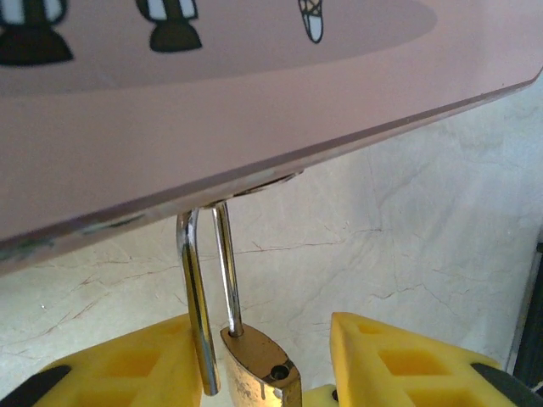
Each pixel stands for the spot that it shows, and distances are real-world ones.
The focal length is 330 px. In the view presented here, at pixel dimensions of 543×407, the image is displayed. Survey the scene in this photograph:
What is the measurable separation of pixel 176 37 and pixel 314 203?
5.67 inches

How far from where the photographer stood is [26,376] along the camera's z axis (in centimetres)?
10.9

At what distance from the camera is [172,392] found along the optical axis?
0.200ft

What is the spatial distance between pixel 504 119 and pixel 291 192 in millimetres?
274

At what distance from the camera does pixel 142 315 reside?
13.0cm

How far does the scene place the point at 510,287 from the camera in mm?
404

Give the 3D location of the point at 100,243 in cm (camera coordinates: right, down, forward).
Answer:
(-5.9, 1.4, 11.7)

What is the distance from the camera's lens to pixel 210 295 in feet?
0.484

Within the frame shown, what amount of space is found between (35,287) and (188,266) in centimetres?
6.4

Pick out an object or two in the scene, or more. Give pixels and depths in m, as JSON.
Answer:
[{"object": "pink illustrated tin box", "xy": [255, 102], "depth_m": 0.047}]

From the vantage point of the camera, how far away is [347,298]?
0.209 meters

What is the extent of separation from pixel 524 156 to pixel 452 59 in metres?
0.379

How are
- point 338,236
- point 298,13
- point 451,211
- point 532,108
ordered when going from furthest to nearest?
point 532,108
point 451,211
point 338,236
point 298,13

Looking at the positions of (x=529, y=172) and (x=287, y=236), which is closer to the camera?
(x=287, y=236)

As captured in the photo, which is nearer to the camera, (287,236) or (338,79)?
(338,79)

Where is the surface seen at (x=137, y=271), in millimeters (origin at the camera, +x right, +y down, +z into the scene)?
(-49, 26, 126)

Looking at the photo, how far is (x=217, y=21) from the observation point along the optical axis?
0.139 feet

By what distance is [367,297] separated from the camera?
0.222 meters
